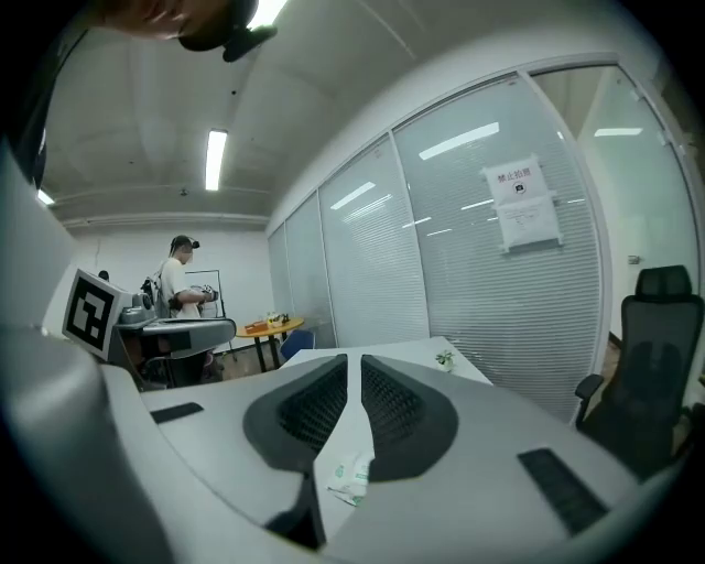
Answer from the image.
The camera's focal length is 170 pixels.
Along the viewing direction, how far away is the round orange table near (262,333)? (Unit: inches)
75.3 in

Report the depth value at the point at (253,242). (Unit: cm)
395.1 cm

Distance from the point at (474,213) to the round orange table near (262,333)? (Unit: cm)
244.5 cm

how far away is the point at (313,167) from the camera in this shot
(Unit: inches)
85.1 in

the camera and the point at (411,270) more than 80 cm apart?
yep

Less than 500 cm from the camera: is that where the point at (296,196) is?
yep

